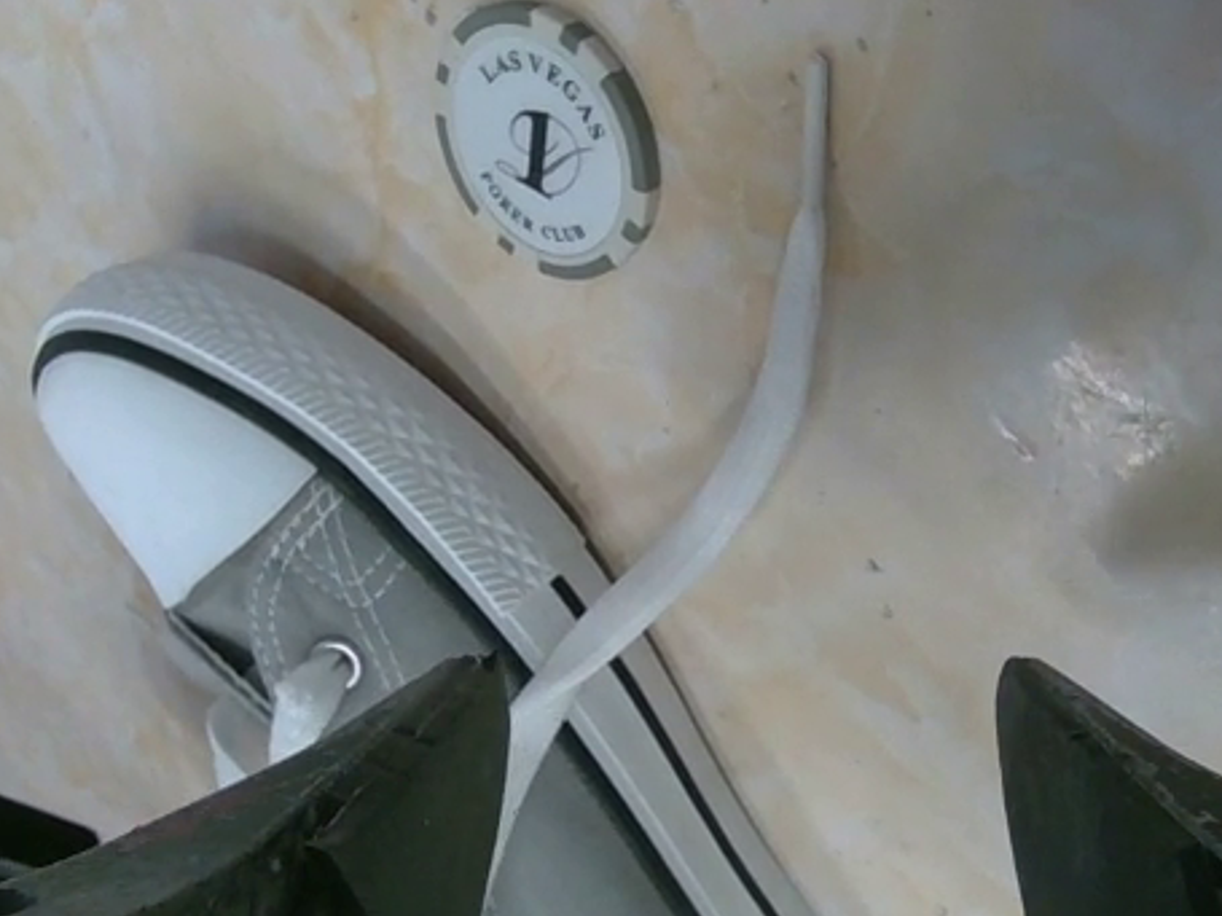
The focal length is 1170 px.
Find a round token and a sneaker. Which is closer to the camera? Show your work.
Round token: at (549, 135), depth: about 16.5 cm
Sneaker: at (358, 552), depth: about 19.7 cm
Compare the depths: 16.5 < 19.7
Closer to the camera: round token
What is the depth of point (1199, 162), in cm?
12.3
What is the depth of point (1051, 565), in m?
0.161
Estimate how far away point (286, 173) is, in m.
0.208
